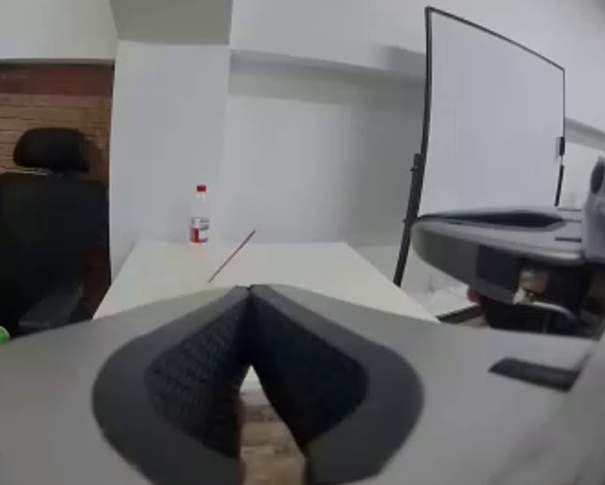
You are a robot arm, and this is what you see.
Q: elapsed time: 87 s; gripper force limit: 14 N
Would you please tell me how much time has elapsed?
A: 87 seconds
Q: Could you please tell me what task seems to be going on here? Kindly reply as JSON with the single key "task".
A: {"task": "a robot gripper seems to be reaching toward items on a white table"}
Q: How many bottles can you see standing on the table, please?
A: Just one bottle
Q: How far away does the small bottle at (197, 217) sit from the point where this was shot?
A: 82.2cm
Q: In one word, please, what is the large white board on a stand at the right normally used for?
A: Writing
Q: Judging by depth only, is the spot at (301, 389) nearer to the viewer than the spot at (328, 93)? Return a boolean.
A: true
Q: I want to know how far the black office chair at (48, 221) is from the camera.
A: 74.4cm
